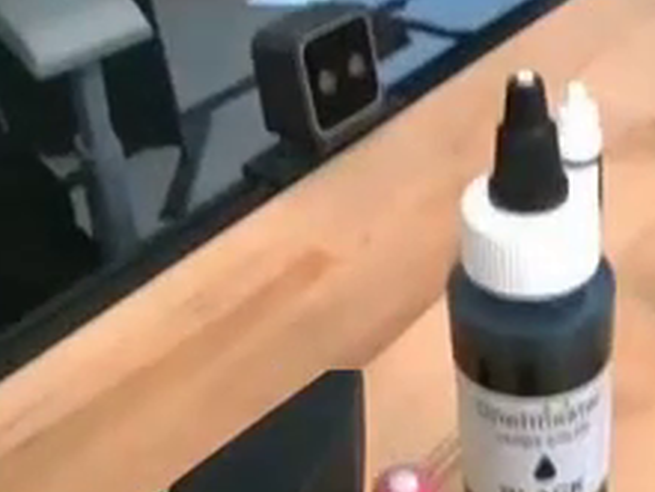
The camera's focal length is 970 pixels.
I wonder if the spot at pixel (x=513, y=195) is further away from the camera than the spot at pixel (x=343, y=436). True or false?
True.
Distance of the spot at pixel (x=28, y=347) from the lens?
13.0 inches.
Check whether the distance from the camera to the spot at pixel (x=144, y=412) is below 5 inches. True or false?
False.
